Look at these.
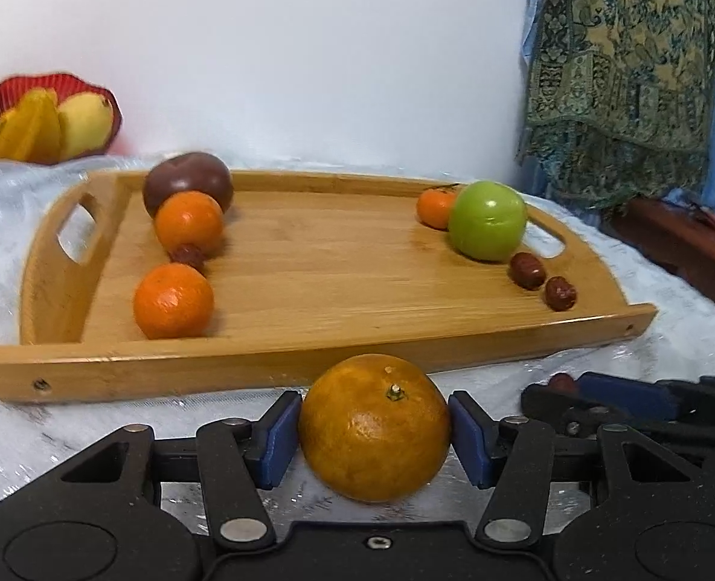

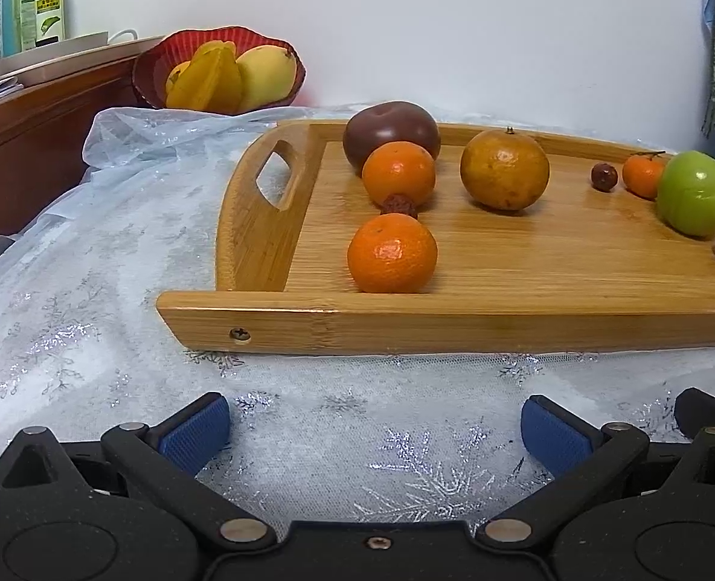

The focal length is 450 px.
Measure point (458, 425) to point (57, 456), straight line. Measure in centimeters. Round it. Around 12 centimeters.
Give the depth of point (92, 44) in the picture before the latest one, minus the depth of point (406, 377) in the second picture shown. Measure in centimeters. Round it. 36 centimeters.
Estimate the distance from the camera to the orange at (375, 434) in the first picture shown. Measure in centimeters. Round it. Around 12 centimeters.
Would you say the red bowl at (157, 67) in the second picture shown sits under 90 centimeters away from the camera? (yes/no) Yes.
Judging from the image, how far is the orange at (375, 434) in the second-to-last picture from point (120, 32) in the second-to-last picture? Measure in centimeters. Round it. Around 70 centimeters.
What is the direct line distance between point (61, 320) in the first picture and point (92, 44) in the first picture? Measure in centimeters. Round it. Around 59 centimeters.
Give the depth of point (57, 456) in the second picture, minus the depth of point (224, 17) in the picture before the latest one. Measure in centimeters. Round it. -50 centimeters.
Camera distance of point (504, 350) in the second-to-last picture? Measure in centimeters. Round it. Around 22 centimeters.
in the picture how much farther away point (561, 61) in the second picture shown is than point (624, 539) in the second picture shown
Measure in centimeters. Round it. Around 56 centimeters.
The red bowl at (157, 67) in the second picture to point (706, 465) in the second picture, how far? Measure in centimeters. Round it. Around 62 centimeters.
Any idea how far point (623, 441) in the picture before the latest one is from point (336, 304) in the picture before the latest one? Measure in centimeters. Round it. Around 18 centimeters.
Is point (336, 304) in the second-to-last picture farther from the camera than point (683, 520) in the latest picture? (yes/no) Yes.
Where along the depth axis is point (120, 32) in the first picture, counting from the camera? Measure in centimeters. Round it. Around 53 centimeters.
